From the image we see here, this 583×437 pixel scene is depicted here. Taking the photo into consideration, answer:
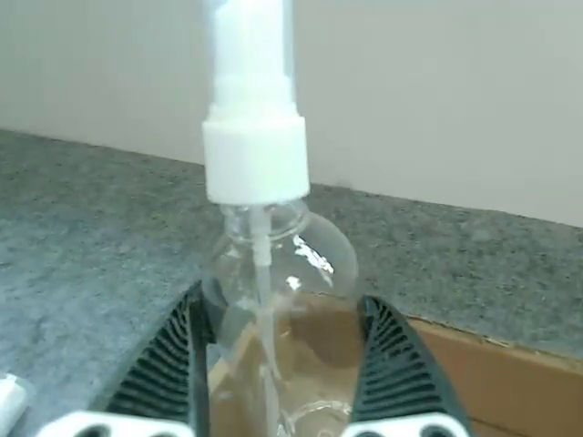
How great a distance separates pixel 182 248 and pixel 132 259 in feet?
0.097

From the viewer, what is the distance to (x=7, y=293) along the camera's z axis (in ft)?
0.746

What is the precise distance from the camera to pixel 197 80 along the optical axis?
1.029 ft

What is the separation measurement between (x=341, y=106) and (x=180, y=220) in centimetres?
13.3

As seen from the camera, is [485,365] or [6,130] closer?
[485,365]

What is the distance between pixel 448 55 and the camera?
0.773 ft

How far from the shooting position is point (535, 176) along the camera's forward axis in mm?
251

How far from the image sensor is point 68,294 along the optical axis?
0.225m

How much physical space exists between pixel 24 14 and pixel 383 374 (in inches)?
16.55

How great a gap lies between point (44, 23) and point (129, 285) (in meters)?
0.263

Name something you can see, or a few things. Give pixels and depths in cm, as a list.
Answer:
- cardboard box [510,387]: 14.1 cm

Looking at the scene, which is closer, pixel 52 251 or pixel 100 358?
pixel 100 358

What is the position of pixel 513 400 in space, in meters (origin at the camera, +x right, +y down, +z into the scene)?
(0.073, 0.063, 0.142)

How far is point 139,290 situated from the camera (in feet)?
0.737

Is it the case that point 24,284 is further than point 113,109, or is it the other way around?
point 113,109

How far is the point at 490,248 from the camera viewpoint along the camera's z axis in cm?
24.1

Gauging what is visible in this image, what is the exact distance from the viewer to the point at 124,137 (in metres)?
0.375

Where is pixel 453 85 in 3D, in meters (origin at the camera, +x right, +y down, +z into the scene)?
(0.089, -0.079, 0.243)
